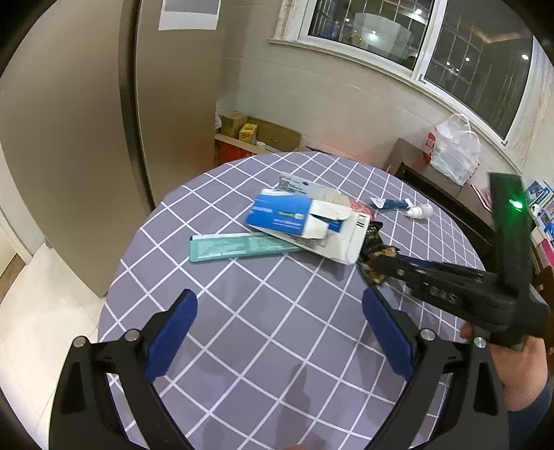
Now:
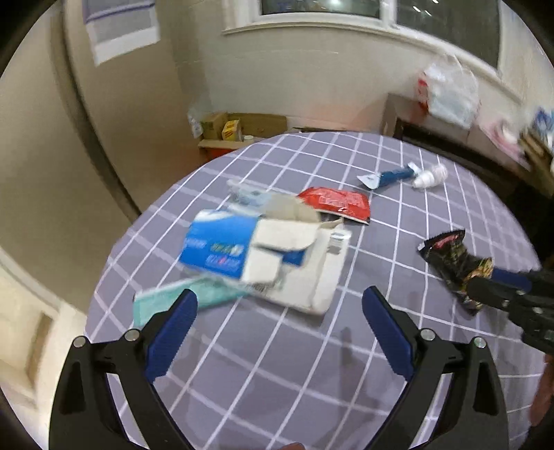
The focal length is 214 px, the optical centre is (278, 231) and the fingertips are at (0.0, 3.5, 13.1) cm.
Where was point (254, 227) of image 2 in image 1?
[310, 203]
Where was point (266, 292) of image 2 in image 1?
[315, 247]
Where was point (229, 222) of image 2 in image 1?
[291, 198]
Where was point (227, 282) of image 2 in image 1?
[286, 238]
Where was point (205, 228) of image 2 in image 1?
[270, 200]
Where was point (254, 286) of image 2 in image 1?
[306, 242]
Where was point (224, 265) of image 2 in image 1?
[290, 224]
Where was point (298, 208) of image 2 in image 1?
[337, 197]
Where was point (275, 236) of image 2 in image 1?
[325, 210]
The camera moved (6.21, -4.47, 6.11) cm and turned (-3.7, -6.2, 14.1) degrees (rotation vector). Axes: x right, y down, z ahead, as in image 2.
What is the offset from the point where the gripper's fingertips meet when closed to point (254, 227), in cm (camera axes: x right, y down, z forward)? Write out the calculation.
In image 1: (310, 203)
Lens distortion: small
With the camera's turn undone = (310, 203) rotated by (3.7, 6.2, -14.1) degrees = (325, 178)
Disparity in x = 325 - 254 = 71 px
Pixels from centre = 325 - 278 = 47 px
Depth = (focal length * move right - pixels from centre * move ahead) / disparity = (214 * 6.21 - 47 * 6.11) / 71 = (1328.94 - 287.17) / 71 = 1041.77 / 71 = 14.7 cm
Right of the camera = (x - centre x) * depth / focal length = (254 - 278) * 14.7 / 214 = -1.6 cm
Down from the camera = (y - centre y) * depth / focal length = (227 - 231) * 14.7 / 214 = -0.3 cm
Offset = (right, down, depth) - fingertips = (-1.6, -0.3, 14.7) - (0.0, 3.5, 13.1) = (-1.6, -3.8, 1.6) cm
Would the fingertips close on that exact spot? no
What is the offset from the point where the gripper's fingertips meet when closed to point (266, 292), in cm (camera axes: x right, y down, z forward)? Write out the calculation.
In image 1: (315, 247)
Lens distortion: small
With the camera's turn undone = (315, 247) rotated by (3.7, 6.2, -14.1) degrees = (340, 221)
Disparity in x = 340 - 266 = 74 px
Pixels from centre = 340 - 278 = 62 px
Depth = (focal length * move right - pixels from centre * move ahead) / disparity = (214 * 6.21 - 62 * 6.11) / 74 = (1328.94 - 378.82) / 74 = 950.12 / 74 = 12.8 cm
Right of the camera = (x - centre x) * depth / focal length = (266 - 278) * 12.8 / 214 = -0.7 cm
Down from the camera = (y - centre y) * depth / focal length = (292 - 231) * 12.8 / 214 = 3.6 cm
Offset = (right, down, depth) - fingertips = (-0.7, 3.6, 12.8) - (0.0, 3.5, 13.1) = (-0.7, 0.1, -0.3) cm
Would the fingertips close on that exact spot? yes
